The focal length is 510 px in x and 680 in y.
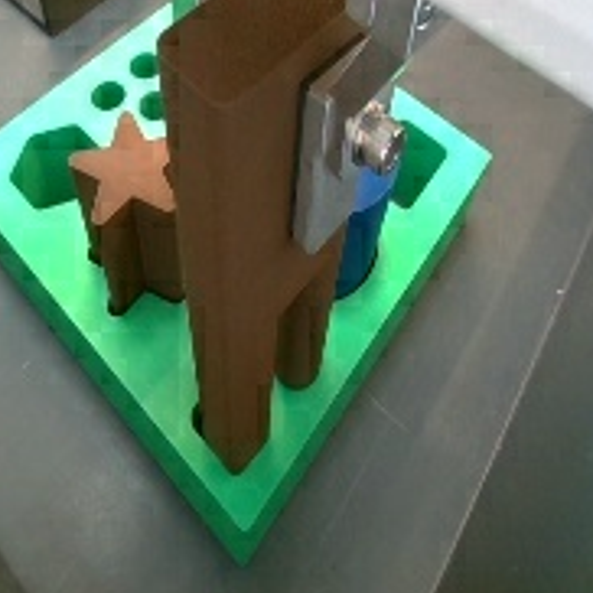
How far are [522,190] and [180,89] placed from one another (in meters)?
0.327

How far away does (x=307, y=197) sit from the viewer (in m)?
0.147

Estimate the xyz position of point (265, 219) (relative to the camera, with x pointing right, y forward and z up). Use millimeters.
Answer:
(-9, 151, 17)

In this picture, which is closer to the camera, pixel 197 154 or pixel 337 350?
pixel 197 154

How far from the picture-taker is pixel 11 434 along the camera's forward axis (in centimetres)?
26.3

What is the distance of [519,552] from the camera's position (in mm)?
225

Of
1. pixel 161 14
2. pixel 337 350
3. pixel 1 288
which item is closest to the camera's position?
pixel 337 350

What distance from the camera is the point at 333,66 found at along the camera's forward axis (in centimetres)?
12.9

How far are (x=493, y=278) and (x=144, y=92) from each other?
242mm

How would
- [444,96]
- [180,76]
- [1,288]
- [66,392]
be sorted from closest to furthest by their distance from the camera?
1. [180,76]
2. [66,392]
3. [1,288]
4. [444,96]

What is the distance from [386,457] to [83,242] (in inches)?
7.26

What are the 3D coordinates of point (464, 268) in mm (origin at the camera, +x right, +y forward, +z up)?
(109, 346, 14)

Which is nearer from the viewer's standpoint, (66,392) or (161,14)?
(66,392)

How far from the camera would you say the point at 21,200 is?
0.268 meters

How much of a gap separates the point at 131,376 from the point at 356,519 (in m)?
0.126

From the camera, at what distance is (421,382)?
1.002 feet

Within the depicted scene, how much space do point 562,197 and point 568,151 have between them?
0.134 ft

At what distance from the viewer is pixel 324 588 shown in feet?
0.822

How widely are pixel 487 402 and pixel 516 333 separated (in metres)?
0.045

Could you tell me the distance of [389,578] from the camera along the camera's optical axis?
256mm

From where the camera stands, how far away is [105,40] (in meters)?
0.413

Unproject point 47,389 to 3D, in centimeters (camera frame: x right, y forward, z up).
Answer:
(-14.1, 27.6, -3.9)

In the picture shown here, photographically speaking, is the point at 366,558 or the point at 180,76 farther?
the point at 366,558
